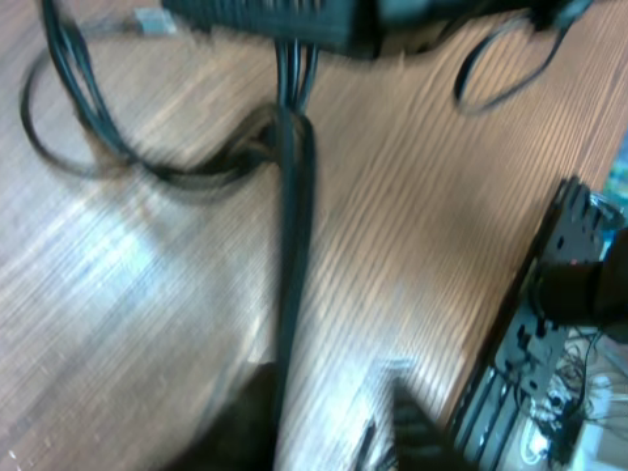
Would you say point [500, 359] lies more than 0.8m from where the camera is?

no

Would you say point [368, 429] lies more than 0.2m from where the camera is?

yes

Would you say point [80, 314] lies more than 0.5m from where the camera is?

no

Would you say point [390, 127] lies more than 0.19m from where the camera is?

yes

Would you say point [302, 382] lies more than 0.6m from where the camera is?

no

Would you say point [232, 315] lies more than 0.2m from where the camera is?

yes

